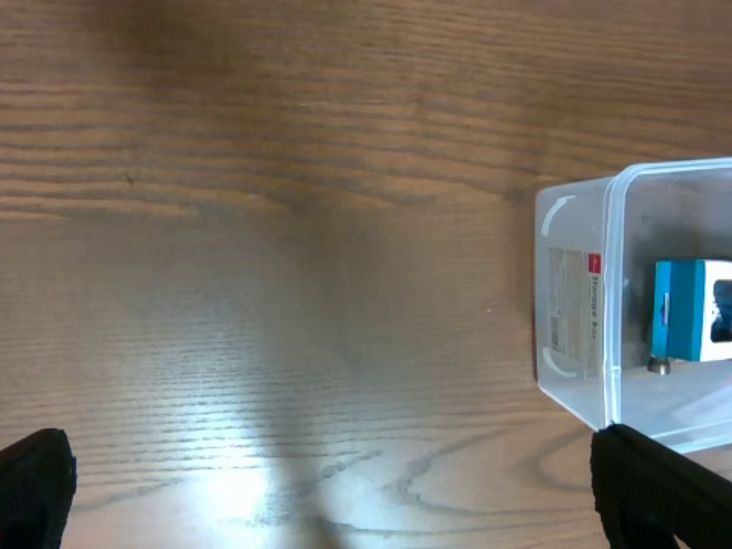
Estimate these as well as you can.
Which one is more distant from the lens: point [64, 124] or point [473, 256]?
Point [473, 256].

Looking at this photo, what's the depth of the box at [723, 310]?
Looks like 38.0 centimeters.

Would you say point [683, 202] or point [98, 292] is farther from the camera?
Probably point [683, 202].

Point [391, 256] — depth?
It's about 35.8 centimeters away.

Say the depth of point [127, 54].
29.8 centimeters from the camera.

